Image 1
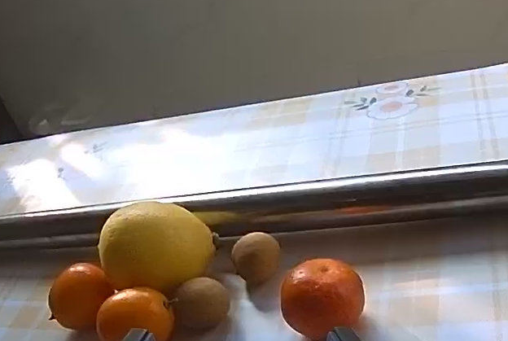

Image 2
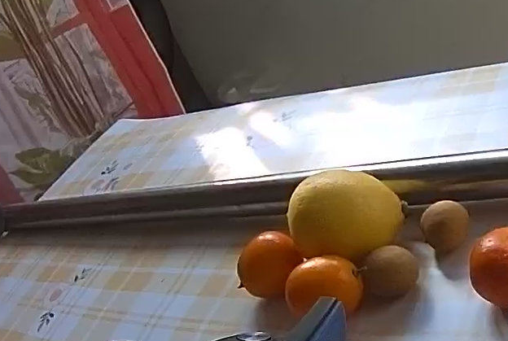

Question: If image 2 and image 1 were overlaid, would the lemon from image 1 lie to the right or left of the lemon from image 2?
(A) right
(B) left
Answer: (B) left

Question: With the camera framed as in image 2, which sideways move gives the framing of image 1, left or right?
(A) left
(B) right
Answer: (B) right

